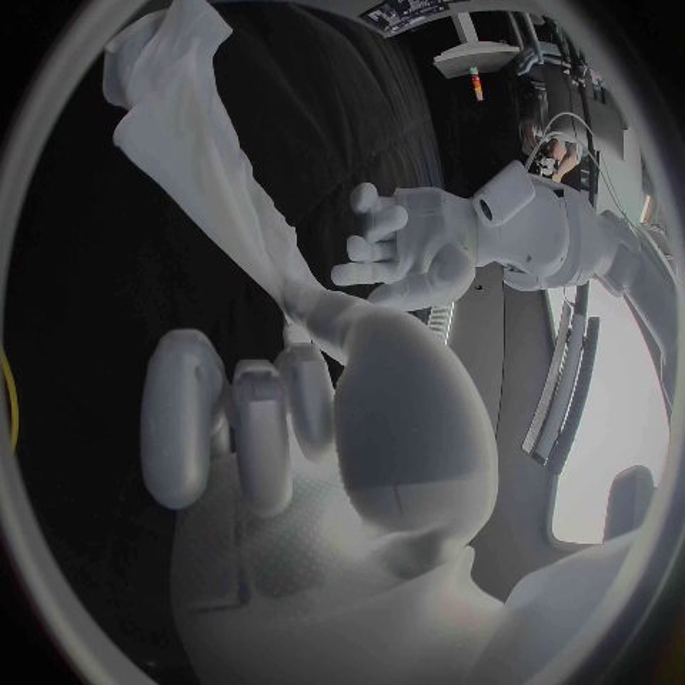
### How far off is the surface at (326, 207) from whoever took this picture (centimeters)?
approximately 56.2 centimeters

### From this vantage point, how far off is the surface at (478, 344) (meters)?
approximately 1.328 meters

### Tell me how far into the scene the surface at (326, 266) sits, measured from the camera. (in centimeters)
approximately 61.4 centimeters

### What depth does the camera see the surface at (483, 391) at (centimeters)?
approximately 116.1 centimeters

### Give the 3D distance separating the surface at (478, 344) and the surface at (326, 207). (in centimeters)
approximately 147.2 centimeters

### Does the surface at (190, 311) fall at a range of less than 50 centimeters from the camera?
yes

